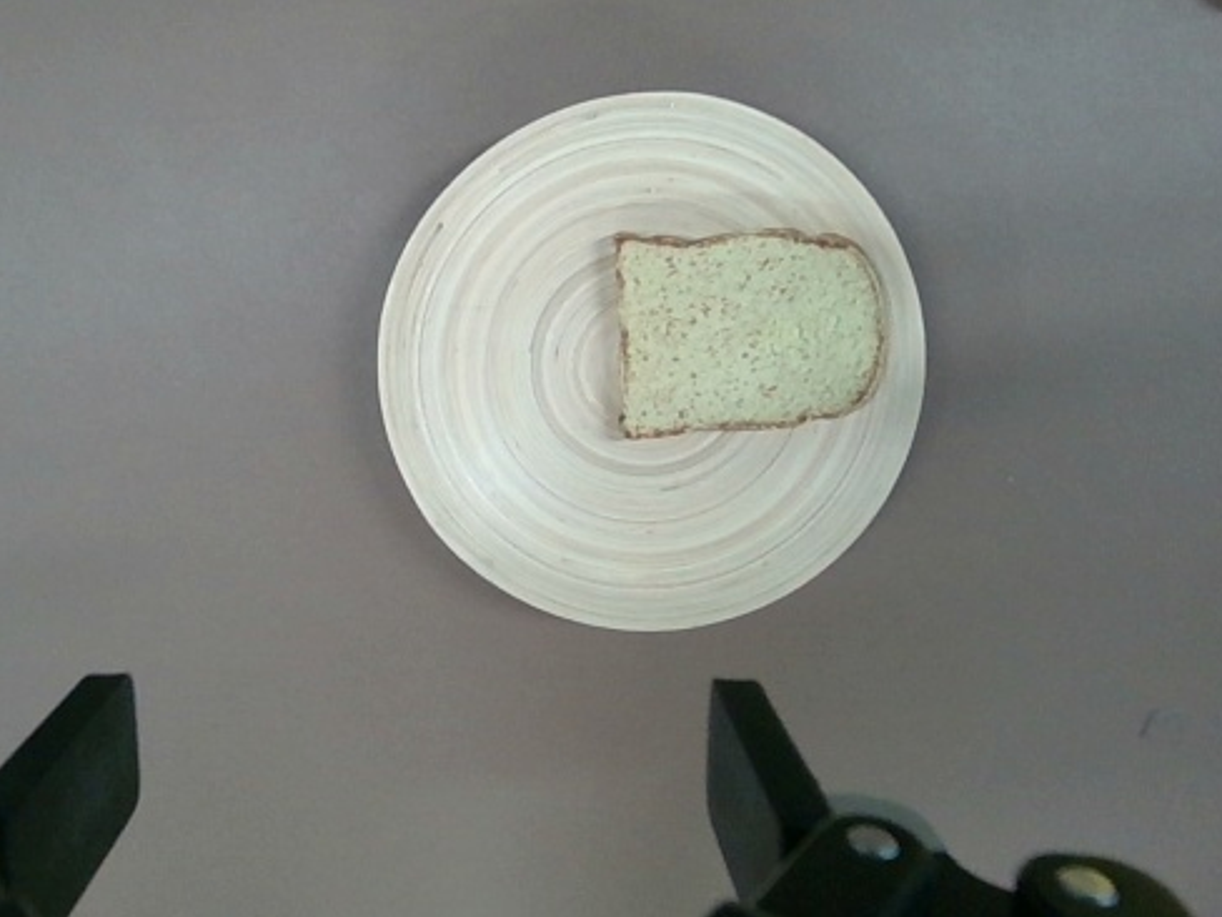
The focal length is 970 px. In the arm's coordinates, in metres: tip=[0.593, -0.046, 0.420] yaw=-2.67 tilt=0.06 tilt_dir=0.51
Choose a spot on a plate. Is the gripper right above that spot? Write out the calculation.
Plate: at (612, 532)
Going straight down, the gripper lands at: (508, 410)
Offset right in the image ≈ 0.061 m
Offset up in the image ≈ -0.075 m
Image right, in the arm's axes = (cos(yaw), sin(yaw)) = (cos(-2.67), sin(-2.67)) = (-0.891, -0.454)
Image up, in the arm's axes = (-sin(yaw), cos(yaw)) = (0.454, -0.891)
Move = offset right × image right + offset up × image up = 0.061 × (-0.891, -0.454) + (-0.075) × (0.454, -0.891) = (-0.088, 0.039) m
Target = tip + move = (0.593, -0.046) + (-0.088, 0.039) = (0.505, -0.007) m
Length of the move = √((-0.088)² + 0.039²) = 0.096 m
Lined up (within 0.02 m)? 0.096 ≥ 0.02, so no
